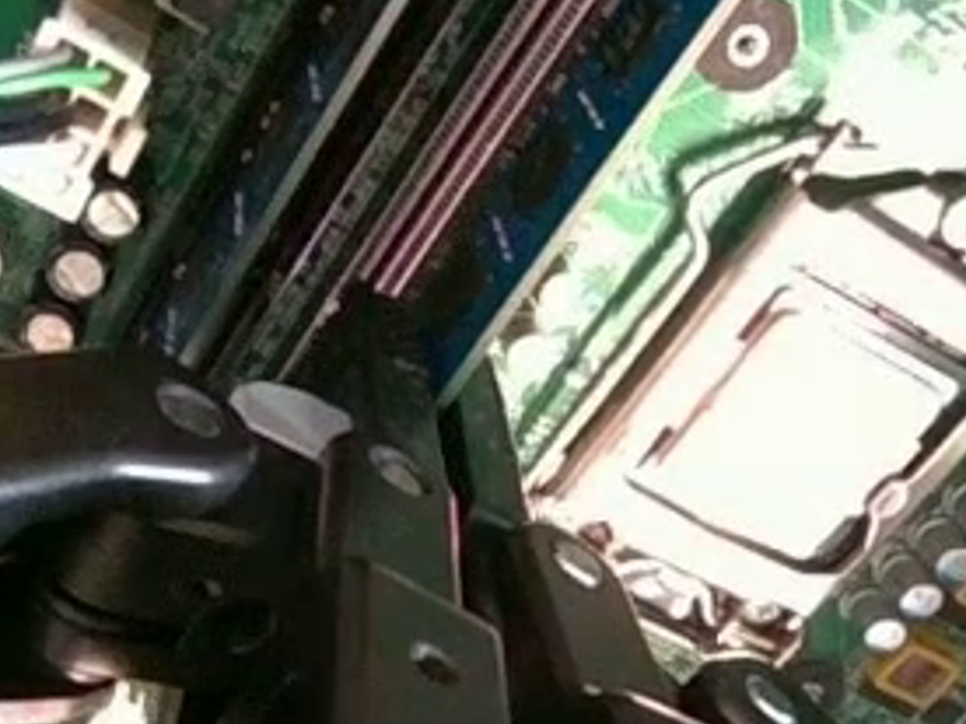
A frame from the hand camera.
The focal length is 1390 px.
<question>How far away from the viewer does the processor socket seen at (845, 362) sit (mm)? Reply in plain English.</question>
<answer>The range from the camera to the processor socket seen at (845, 362) is 181 millimeters.</answer>
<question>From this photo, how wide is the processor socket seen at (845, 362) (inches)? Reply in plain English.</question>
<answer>To grasp the processor socket seen at (845, 362), the gripper must open about 2.2 inches.</answer>
